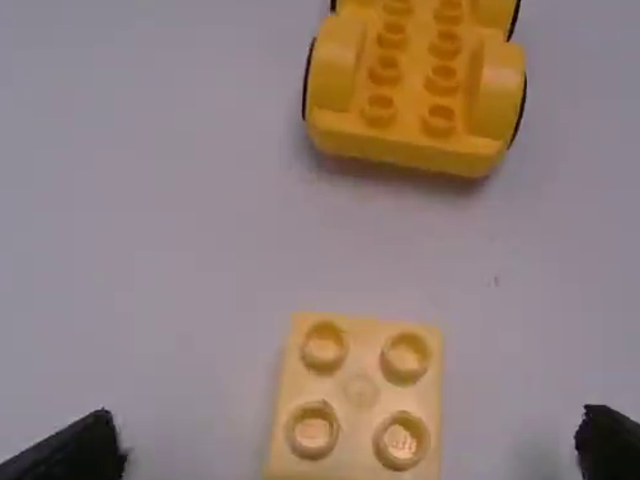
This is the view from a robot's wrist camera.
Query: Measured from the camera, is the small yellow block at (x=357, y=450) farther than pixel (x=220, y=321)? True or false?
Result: False.
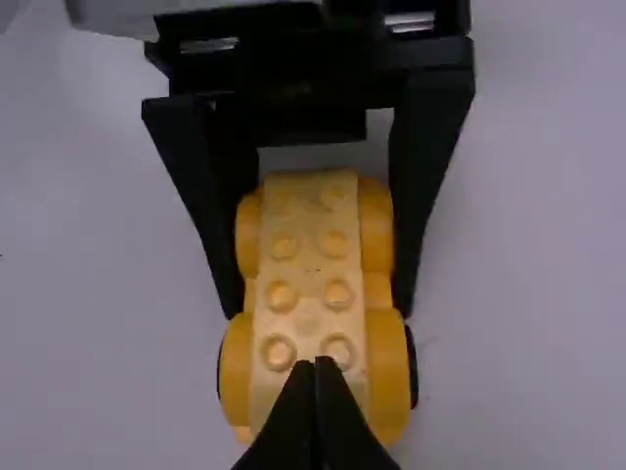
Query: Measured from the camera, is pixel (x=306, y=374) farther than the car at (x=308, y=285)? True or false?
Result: False.
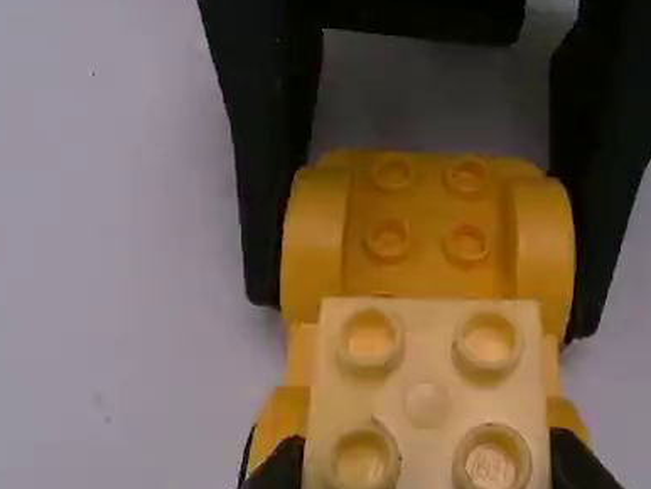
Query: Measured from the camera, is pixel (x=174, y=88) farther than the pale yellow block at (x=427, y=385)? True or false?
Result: True.
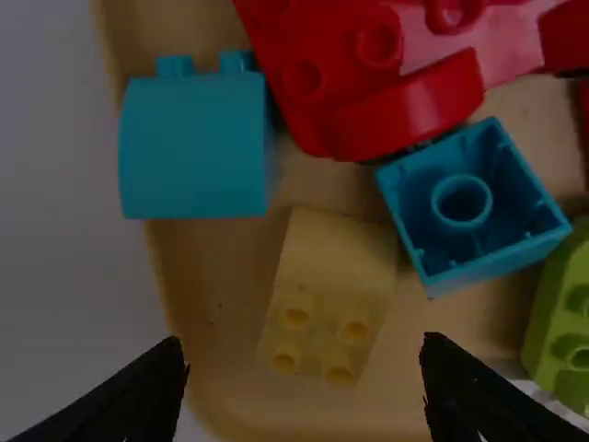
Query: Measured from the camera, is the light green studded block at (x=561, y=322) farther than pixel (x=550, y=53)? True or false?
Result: True.
